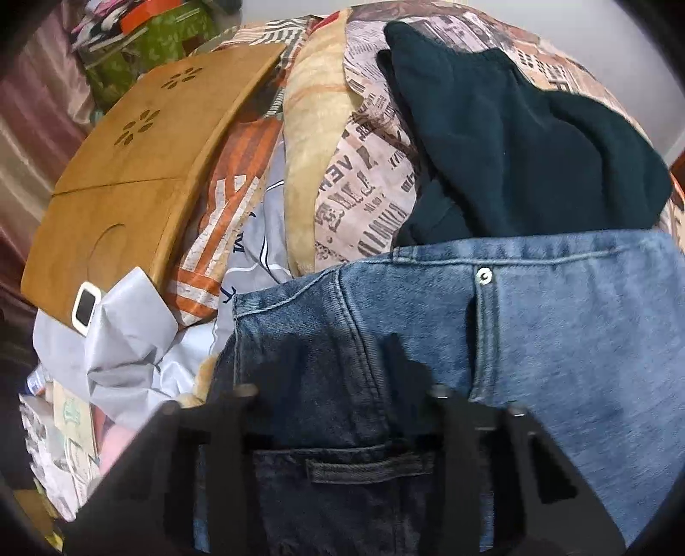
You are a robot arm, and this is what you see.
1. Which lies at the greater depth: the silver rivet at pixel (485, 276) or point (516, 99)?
Point (516, 99) is farther.
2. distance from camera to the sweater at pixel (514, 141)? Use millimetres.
Estimated at 154 millimetres.
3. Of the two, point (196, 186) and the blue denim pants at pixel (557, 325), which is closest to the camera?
The blue denim pants at pixel (557, 325), it seems.
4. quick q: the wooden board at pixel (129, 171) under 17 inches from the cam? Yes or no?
Yes
